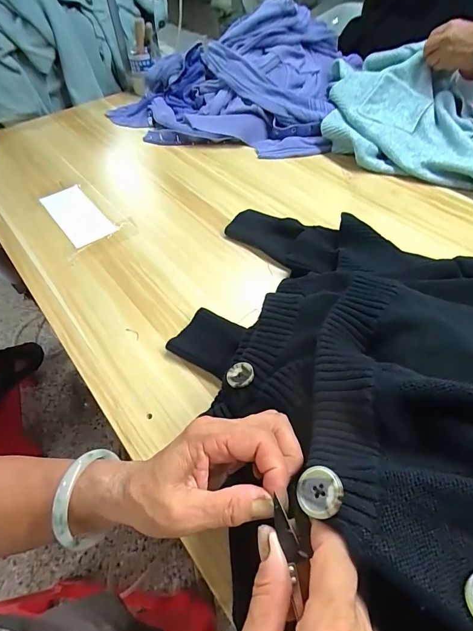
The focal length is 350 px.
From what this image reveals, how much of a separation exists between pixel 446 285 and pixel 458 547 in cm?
31.2

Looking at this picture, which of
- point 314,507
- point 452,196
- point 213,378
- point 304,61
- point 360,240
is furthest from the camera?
point 304,61

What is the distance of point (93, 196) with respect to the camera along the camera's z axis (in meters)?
0.710

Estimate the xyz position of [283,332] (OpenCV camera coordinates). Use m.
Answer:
(0.048, 0.017, 0.352)

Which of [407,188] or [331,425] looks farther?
[407,188]

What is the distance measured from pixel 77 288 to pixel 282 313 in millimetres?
343

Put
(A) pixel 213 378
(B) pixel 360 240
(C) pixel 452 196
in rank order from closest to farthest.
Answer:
(A) pixel 213 378 → (B) pixel 360 240 → (C) pixel 452 196

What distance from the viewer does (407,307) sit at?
30.5cm

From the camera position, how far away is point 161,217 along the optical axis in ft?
2.142

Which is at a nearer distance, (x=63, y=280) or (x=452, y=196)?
(x=63, y=280)

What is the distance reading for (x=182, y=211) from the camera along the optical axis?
2.165 ft

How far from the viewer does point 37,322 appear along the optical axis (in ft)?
4.720

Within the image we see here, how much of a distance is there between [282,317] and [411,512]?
0.700 feet

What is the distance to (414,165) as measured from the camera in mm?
683

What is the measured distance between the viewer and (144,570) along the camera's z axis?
0.911 metres

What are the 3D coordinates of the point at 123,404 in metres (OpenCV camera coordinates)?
(-0.134, 0.106, 0.425)

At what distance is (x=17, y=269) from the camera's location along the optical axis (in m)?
0.586

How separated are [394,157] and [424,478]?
0.683 metres

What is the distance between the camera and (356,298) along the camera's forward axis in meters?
0.319

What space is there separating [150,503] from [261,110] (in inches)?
32.98

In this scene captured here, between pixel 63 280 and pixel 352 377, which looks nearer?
pixel 352 377

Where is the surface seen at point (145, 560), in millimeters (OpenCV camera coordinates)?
(-237, 639, 923)

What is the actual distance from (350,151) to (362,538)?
0.758 meters
